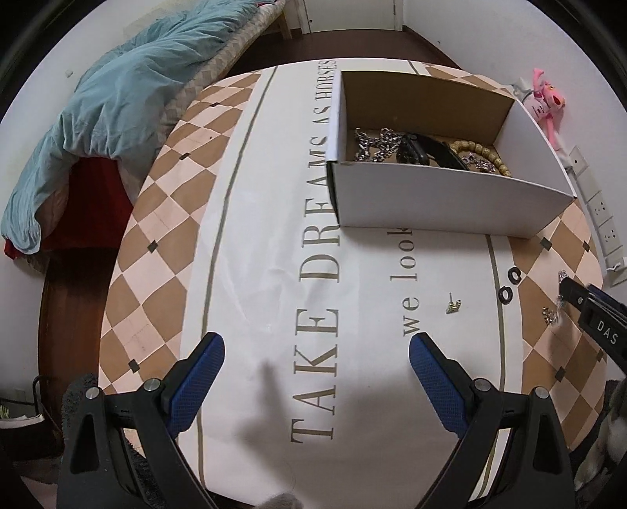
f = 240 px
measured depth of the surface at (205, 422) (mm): 141
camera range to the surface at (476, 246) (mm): 158
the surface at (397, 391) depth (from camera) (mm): 135
